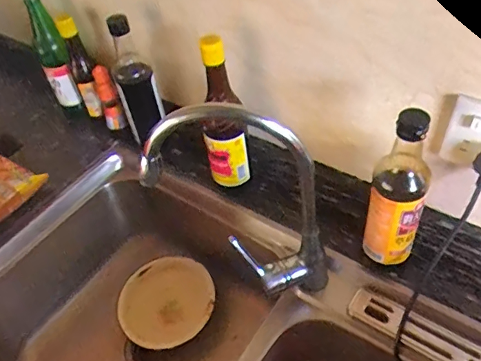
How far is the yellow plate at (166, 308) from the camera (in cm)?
80.8
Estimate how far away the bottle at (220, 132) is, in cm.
65.2
